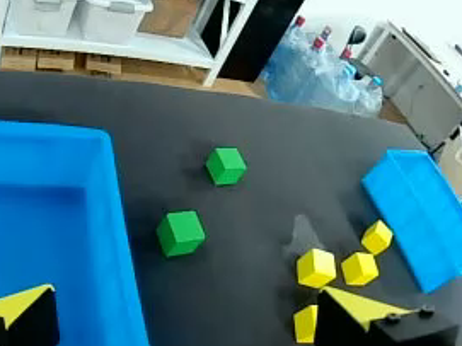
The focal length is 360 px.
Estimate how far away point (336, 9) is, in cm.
215.9
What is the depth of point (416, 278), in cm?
43.3
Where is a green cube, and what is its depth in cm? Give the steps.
Location: (181, 234)
Edge pixels: (159, 240), (202, 225)
Apparent size = √((202 − 159)² + (240 − 225)²) = 46 px
Real size ≈ 4.2 cm
Distance = focal length × real size / apparent size = 360 × 4.2 / 46 = 32.9 cm
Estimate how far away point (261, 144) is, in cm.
49.7
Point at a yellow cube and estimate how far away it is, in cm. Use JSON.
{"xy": [317, 263], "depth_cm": 34.5}
